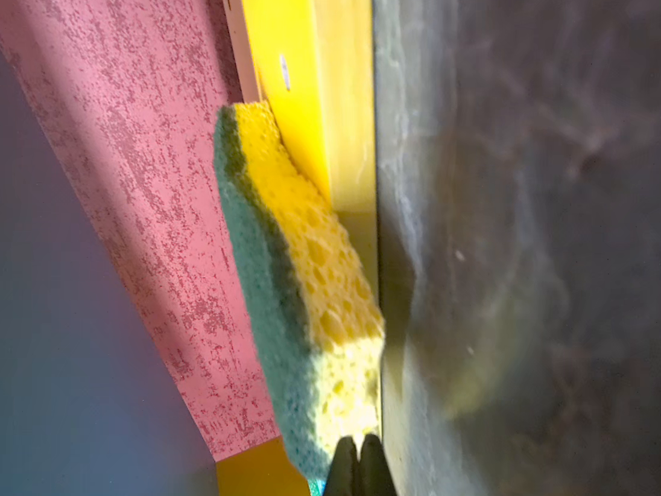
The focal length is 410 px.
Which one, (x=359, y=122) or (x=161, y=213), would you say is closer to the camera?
(x=359, y=122)

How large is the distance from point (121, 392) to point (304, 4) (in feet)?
0.853

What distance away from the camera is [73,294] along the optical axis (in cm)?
23.4

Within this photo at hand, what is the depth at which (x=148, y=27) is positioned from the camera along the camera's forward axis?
1.169ft

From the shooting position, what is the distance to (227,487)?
0.475m

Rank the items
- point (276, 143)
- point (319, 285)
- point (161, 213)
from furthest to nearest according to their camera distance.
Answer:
point (161, 213) → point (276, 143) → point (319, 285)

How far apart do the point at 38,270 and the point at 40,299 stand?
1.4 cm

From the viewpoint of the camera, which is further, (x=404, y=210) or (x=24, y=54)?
(x=24, y=54)

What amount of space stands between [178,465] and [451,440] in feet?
1.035

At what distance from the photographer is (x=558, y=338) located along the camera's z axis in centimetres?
5.2

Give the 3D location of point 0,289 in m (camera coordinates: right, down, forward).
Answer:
(-0.131, 0.015, 0.171)

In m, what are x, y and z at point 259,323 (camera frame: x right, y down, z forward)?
(-0.019, 0.019, 0.113)

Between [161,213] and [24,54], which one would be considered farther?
[161,213]

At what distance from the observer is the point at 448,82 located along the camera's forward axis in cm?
6.0

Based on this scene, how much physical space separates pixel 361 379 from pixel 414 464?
0.065 m

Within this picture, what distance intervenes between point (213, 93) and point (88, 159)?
133mm

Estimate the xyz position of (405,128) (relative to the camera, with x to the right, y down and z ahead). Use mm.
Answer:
(15, -22, 78)

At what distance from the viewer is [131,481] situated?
25.0 centimetres

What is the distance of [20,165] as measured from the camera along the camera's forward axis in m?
0.210

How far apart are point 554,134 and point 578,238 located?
0.011 metres

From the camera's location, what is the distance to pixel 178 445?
14.23 inches

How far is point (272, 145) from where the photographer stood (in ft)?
0.455

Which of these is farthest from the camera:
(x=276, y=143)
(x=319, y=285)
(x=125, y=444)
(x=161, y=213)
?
(x=161, y=213)
